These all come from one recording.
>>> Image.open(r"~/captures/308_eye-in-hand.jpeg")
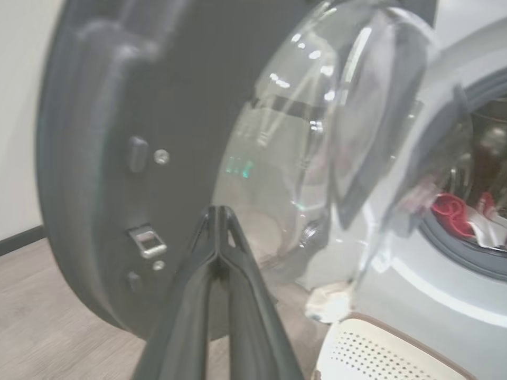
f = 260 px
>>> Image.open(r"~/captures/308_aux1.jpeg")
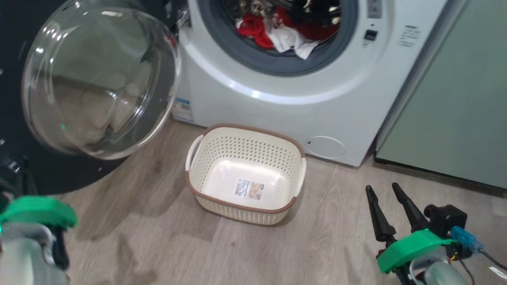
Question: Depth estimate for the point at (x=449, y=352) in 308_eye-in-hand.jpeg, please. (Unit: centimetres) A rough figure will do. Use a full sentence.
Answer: From where the picture was taken, the point at (x=449, y=352) in 308_eye-in-hand.jpeg is about 53 centimetres away.

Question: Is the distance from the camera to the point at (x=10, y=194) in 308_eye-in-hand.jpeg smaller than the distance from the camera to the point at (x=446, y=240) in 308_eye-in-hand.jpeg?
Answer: No

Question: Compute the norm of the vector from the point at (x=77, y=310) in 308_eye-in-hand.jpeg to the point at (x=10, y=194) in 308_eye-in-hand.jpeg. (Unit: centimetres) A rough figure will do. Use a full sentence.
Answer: distance from the point at (x=77, y=310) in 308_eye-in-hand.jpeg to the point at (x=10, y=194) in 308_eye-in-hand.jpeg is roughly 35 centimetres

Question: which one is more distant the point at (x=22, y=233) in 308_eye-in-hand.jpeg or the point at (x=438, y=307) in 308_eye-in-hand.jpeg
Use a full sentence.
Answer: Between the point at (x=22, y=233) in 308_eye-in-hand.jpeg and the point at (x=438, y=307) in 308_eye-in-hand.jpeg, the greater distance from the camera belongs to the point at (x=22, y=233) in 308_eye-in-hand.jpeg.

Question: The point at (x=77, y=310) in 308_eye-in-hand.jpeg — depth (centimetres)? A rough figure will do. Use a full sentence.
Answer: Along the camera's viewing axis, the point at (x=77, y=310) in 308_eye-in-hand.jpeg is 55 centimetres out.

